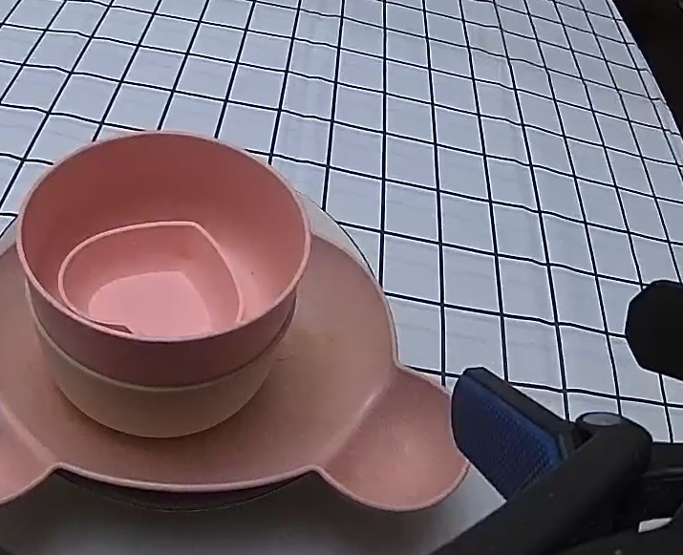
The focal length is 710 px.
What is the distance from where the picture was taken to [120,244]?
0.299 metres

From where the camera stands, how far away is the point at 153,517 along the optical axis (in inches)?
12.00

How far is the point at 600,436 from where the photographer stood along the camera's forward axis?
0.096m

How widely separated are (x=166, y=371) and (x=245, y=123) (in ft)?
0.891

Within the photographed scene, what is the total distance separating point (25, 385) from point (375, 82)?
364 millimetres

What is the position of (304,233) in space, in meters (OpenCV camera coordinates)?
(-0.014, -0.017, 0.277)

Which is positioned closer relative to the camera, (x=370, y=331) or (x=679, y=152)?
(x=370, y=331)

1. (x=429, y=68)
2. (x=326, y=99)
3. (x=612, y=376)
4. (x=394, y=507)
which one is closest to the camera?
(x=394, y=507)

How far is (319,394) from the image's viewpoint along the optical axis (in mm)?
328

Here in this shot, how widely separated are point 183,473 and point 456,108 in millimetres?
372

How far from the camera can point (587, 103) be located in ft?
1.979

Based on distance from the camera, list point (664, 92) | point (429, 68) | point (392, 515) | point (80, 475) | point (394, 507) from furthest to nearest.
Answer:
point (664, 92), point (429, 68), point (392, 515), point (394, 507), point (80, 475)

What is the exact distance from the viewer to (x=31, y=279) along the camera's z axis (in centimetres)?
23.8

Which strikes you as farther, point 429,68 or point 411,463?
point 429,68

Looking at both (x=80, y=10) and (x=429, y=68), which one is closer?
(x=80, y=10)

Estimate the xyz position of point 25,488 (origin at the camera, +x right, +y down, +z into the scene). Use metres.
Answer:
(-0.119, 0.085, 0.249)

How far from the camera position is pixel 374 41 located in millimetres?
584

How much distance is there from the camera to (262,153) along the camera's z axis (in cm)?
46.8

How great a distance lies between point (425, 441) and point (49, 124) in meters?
0.317

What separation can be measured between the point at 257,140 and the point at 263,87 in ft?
0.199

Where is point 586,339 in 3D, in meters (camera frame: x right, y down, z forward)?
(0.157, 0.041, 0.436)

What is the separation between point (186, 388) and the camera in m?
0.263

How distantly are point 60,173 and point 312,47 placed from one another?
1.088ft
